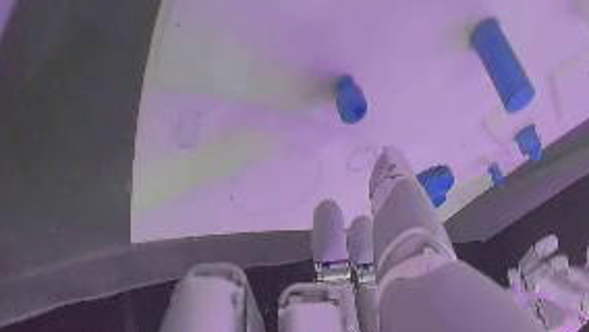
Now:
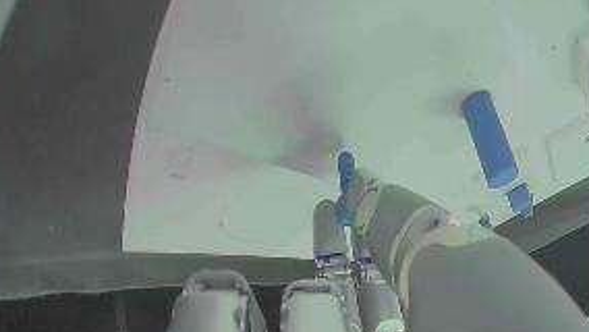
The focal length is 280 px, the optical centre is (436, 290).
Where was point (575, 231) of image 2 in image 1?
[581, 178]
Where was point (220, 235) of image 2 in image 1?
[233, 211]
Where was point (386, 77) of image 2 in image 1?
[397, 13]
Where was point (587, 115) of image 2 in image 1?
out of view
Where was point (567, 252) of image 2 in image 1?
[575, 200]
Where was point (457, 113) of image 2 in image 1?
[467, 45]
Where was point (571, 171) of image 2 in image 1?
[577, 108]
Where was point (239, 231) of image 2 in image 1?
[251, 204]
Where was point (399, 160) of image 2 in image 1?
[410, 105]
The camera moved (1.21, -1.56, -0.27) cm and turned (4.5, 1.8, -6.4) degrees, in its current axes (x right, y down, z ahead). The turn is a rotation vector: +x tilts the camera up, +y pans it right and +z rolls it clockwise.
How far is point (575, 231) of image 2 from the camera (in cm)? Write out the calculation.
In image 1: (581, 178)
Lens distortion: too large to triangulate
Depth ≈ 70.9 cm
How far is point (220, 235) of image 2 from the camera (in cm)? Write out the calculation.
In image 1: (233, 211)
Lens distortion: too large to triangulate
Depth ≈ 16.3 cm
